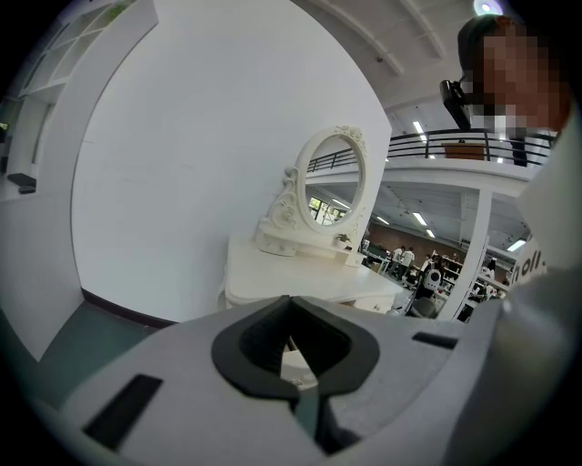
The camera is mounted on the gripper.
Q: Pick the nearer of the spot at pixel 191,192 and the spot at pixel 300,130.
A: spot at pixel 191,192
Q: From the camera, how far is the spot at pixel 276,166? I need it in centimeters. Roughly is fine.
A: 65
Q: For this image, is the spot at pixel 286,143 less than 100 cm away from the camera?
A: Yes.
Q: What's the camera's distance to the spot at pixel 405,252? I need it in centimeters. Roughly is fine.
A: 483
